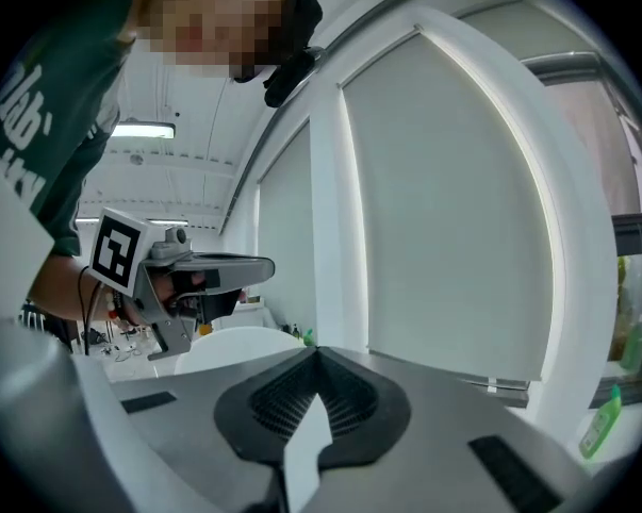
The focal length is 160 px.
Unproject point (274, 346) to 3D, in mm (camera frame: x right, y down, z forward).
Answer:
(-277, 528, 847)

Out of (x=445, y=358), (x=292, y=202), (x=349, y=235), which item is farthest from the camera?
(x=292, y=202)

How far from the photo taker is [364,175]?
2.693ft

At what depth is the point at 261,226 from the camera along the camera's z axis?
2.006 meters

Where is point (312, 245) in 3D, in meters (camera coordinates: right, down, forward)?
(-0.062, -0.082, 1.174)

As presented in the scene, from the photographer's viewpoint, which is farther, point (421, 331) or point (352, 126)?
point (352, 126)

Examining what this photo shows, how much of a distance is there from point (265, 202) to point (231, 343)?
1.651 metres

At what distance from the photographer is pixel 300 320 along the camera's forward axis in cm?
126.8

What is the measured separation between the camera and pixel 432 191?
1.776ft

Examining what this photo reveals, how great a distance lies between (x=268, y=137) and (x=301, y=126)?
515 mm

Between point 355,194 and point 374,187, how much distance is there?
11.1 centimetres

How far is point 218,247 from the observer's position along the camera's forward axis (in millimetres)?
4281

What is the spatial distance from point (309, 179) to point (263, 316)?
50.03 inches

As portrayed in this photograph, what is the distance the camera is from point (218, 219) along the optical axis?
3852 millimetres

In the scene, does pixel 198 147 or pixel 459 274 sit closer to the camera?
pixel 459 274

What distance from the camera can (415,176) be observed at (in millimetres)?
597

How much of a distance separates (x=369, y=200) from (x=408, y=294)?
49.3 cm

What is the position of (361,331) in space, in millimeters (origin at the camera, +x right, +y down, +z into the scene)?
(199, 366, 726)

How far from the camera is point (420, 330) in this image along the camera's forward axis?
0.549 metres

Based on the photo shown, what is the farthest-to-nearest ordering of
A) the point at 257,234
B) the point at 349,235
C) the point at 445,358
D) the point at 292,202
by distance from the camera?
the point at 257,234 > the point at 292,202 > the point at 349,235 > the point at 445,358

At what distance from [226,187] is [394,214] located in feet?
10.300

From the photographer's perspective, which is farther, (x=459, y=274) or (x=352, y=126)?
(x=352, y=126)

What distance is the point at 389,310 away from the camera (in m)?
0.676
